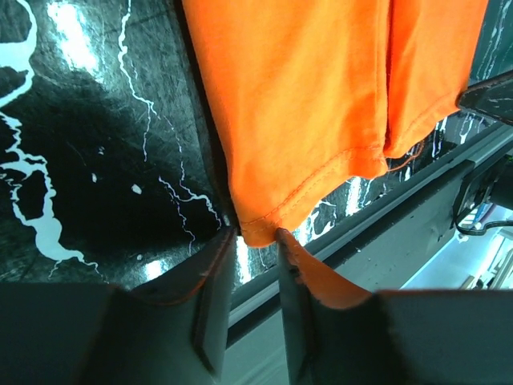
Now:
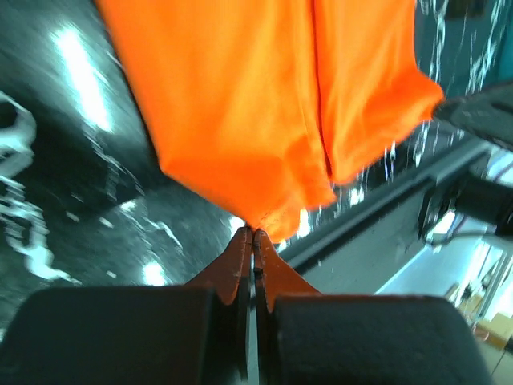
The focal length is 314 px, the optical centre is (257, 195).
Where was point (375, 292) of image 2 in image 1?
[403, 284]
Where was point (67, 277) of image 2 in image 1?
[84, 260]
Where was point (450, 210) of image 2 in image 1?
[485, 197]
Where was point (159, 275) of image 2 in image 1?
hidden
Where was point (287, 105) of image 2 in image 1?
[357, 52]
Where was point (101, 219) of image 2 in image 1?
[131, 185]
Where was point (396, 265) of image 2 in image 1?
[426, 255]
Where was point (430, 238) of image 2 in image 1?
[462, 227]
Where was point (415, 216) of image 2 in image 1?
[450, 203]
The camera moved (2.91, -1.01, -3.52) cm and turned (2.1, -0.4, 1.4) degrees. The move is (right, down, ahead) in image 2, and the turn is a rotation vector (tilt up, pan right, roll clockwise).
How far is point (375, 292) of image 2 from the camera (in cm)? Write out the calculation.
In image 1: (403, 284)
Lens distortion: small
Corrected for the turn = (403, 284) rotated by (-2.1, 0.4, -1.4) degrees = (410, 293)
Shift in x = 410 - 375 = 35 px
Pixels from centre = 410 - 257 = 153 px
Depth = (focal length * move right - pixels from centre * move ahead) / shift = (314 * 2.91 - 153 * (-3.52)) / 35 = (913.74 - (-538.56)) / 35 = 1452.3 / 35 = 41.5 cm
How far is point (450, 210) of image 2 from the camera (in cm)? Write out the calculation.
In image 1: (485, 197)
Lens distortion: small
Corrected for the turn = (485, 197) rotated by (-2.1, 0.4, -1.4) degrees = (489, 203)
Shift in x = 489 - 450 = 39 px
Pixels from centre = 489 - 257 = 232 px
Depth = (focal length * move right - pixels from centre * move ahead) / shift = (314 * 2.91 - 232 * (-3.52)) / 39 = (913.74 - (-816.64)) / 39 = 1730.38 / 39 = 44.4 cm
